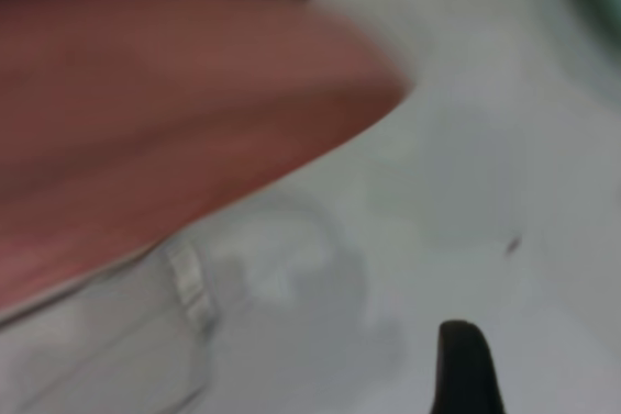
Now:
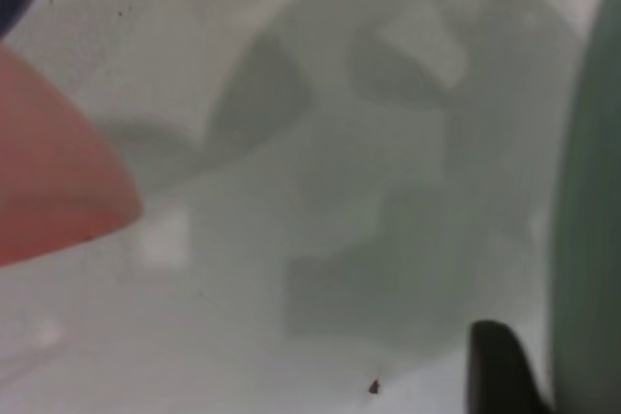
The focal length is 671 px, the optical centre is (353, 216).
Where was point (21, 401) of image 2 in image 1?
[293, 279]
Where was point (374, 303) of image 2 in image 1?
[508, 186]
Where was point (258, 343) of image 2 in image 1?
[431, 225]
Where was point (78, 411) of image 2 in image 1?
[327, 282]
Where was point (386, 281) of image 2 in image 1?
[514, 169]
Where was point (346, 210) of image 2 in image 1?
[476, 121]
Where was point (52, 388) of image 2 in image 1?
[309, 269]
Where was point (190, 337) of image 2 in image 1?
[386, 227]
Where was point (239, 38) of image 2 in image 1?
[378, 13]
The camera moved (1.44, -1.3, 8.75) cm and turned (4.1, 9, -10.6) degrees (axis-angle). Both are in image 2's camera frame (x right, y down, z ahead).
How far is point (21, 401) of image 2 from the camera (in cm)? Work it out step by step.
Same point in image 1: (293, 279)
Lens distortion: small
Without the rotation = (293, 279) rotated by (-4.1, -9, 10.6) degrees = (168, 308)
Shift in x = 168 - 21 = 147 px
Pixels from centre = 168 - 353 = -185 px
Depth = (focal length × move right - pixels from centre × move ahead) / shift = (671 × 1.44 - (-185) × 8.75) / 147 = (966.24 - (-1618.75)) / 147 = 2584.99 / 147 = 17.6 cm
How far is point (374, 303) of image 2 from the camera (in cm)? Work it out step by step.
Same point in image 1: (508, 186)
Lens distortion: small
Without the rotation = (508, 186) rotated by (-4.1, -9, 10.6) degrees = (399, 253)
Shift in y = 253 - 303 = -50 px
Pixels from centre = 253 - 216 = 37 px
Depth = (focal length × move down - pixels from centre × move ahead) / shift = (671 × (-1.3) - 37 × 8.75) / (-50) = (-872.3 - 323.75) / (-50) = -1196.05 / (-50) = 23.9 cm
